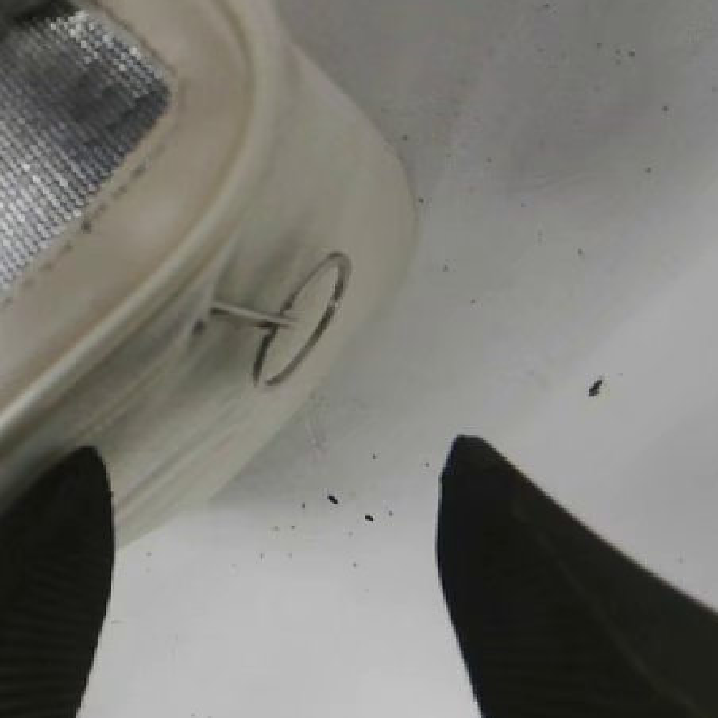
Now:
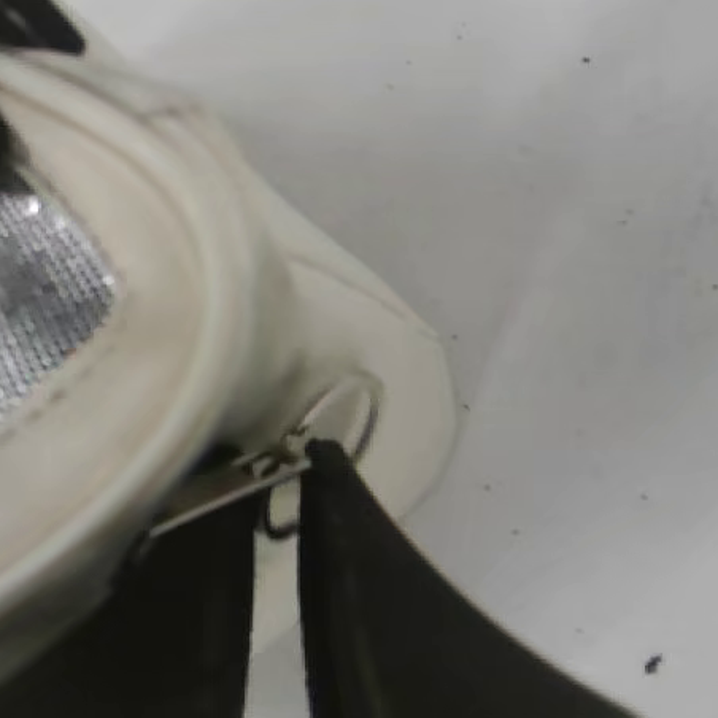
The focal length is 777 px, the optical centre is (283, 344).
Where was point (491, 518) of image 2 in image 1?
[451, 294]
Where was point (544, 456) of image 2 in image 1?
[492, 233]
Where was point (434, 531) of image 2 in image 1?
[403, 313]
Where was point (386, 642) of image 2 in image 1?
on the gripper
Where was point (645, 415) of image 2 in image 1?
[575, 183]
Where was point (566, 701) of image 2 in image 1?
on the gripper
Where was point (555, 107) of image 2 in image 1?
out of view
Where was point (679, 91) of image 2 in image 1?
out of view
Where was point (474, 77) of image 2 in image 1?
out of view
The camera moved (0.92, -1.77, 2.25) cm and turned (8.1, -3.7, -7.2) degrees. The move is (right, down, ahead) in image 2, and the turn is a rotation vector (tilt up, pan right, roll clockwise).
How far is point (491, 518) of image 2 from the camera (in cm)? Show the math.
Match in image 1: (451, 294)
Lens distortion: small
With the camera's turn undone = (451, 294) rotated by (-8.1, 3.7, 7.2) degrees = (503, 429)
Shift in y = 429 − 518 = -89 px
Pixels from centre = 429 − 344 = 85 px
Depth = (focal length × move down − pixels from centre × move ahead) ÷ shift = (777 × (-1.77) − 85 × 2.25) ÷ (-89) = (-1375.29 − 191.25) ÷ (-89) = -1566.54 ÷ (-89) = 17.6 cm
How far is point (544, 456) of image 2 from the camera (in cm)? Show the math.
Match in image 1: (492, 233)
Lens distortion: small
With the camera's turn undone = (492, 233) rotated by (-8.1, 3.7, 7.2) degrees = (551, 373)
Shift in y = 373 − 456 = -83 px
Pixels from centre = 373 − 344 = 29 px
Depth = (focal length × move down − pixels from centre × move ahead) ÷ shift = (777 × (-1.77) − 29 × 2.25) ÷ (-83) = (-1375.29 − 65.25) ÷ (-83) = -1440.54 ÷ (-83) = 17.4 cm
